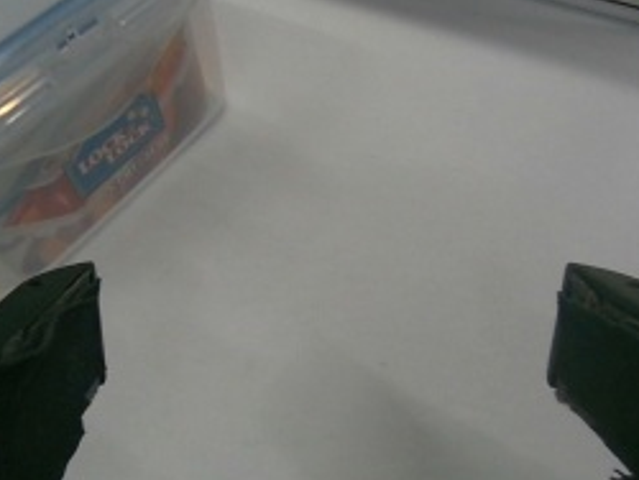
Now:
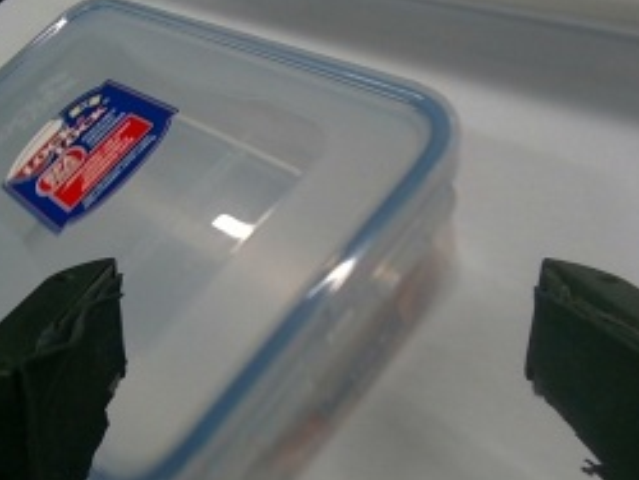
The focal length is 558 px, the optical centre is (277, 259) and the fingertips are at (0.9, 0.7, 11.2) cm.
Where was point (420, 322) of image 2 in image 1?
[186, 140]
